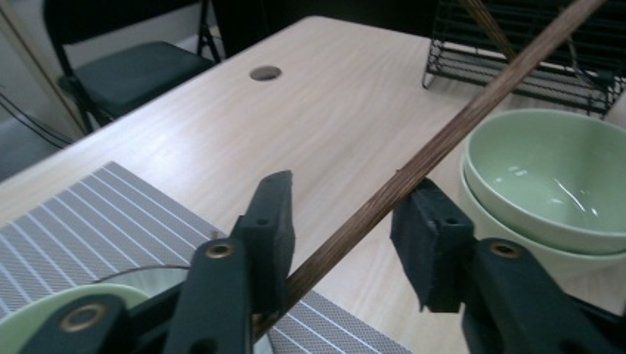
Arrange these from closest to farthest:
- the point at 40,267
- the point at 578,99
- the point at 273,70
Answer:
1. the point at 40,267
2. the point at 578,99
3. the point at 273,70

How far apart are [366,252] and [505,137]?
0.485 ft

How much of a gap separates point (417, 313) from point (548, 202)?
0.474 ft

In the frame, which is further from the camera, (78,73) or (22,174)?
(78,73)

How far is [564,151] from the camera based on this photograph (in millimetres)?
256

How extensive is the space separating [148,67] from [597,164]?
44.64 inches

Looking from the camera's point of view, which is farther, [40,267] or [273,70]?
[273,70]

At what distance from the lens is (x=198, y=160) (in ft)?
1.164

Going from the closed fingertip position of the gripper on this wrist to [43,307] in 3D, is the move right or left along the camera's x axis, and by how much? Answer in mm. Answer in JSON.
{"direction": "left", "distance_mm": 151}

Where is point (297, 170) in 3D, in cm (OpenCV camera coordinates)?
(-1.7, -0.7, 33.7)

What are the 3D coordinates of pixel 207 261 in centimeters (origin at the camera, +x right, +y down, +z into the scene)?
(-2.1, 1.7, 6.4)

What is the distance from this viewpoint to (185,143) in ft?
1.231

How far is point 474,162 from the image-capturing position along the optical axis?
254mm

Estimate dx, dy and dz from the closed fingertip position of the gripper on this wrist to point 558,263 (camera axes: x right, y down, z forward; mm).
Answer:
(143, 46, 84)

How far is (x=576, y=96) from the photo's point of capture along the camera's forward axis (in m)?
0.401

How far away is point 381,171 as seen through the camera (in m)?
0.332

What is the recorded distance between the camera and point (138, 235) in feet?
0.934

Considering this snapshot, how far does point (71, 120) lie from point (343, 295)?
1.538m

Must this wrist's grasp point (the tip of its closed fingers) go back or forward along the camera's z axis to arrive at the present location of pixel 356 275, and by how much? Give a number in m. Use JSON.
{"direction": "forward", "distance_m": 0.138}

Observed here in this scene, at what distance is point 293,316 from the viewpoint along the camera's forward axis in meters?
0.230

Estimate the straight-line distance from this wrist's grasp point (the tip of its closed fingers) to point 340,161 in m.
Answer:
0.233

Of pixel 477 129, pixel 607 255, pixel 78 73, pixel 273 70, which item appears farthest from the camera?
pixel 78 73

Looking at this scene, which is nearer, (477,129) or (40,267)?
(477,129)

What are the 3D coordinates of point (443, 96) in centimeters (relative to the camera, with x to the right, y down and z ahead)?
(17.6, -10.9, 43.2)

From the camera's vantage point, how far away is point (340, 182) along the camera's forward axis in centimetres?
32.4

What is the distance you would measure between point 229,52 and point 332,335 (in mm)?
1560

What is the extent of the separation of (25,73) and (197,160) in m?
1.279
